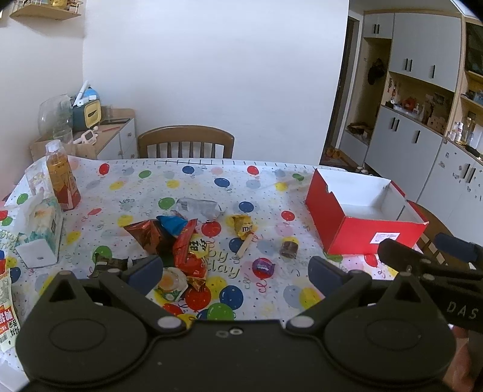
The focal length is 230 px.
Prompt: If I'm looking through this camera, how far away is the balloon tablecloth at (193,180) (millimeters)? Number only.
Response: 646

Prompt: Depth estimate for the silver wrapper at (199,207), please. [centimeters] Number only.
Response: 50.8

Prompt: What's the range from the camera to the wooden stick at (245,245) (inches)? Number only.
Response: 17.8

